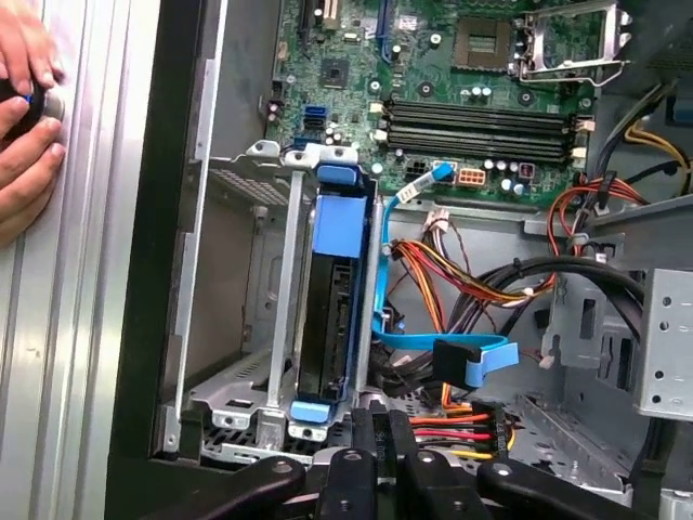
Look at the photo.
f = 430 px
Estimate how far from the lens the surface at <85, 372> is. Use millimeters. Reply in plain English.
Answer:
Seen from the camera, the surface at <85, 372> lies at a depth of 367 millimeters.
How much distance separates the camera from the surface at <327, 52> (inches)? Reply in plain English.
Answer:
Along the camera's viewing axis, the surface at <327, 52> is 13.2 inches out.
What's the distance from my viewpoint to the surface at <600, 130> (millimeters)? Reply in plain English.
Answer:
From the lens, the surface at <600, 130> is about 325 millimeters away.
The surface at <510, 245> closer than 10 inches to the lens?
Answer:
No.
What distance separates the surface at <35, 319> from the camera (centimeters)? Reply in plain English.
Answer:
The range from the camera to the surface at <35, 319> is 37.1 centimeters.
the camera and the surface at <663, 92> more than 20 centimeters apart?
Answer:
Yes.
